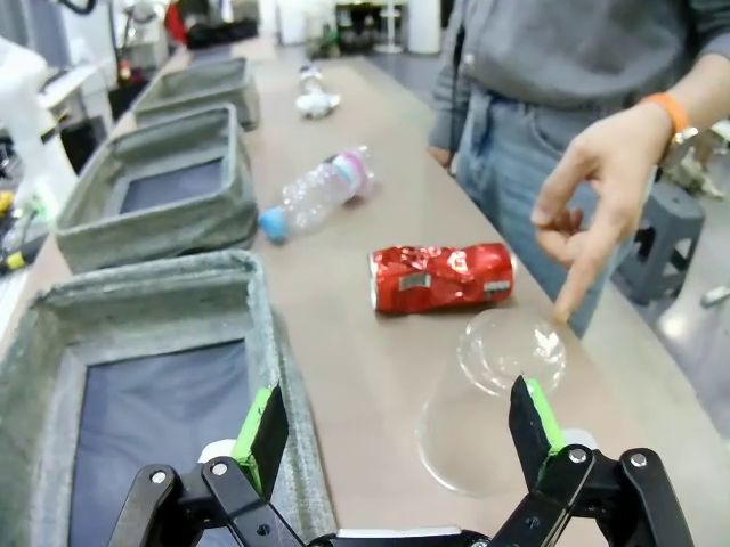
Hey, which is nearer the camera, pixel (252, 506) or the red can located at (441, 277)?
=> Pixel (252, 506).
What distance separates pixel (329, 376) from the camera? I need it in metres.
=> Around 0.32 m.
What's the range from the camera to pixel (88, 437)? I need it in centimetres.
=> Around 27 cm.
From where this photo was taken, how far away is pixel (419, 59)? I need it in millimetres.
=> Around 4693 mm.
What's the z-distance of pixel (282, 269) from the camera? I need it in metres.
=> Around 0.42 m.
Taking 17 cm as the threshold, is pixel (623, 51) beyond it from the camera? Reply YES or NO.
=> YES.
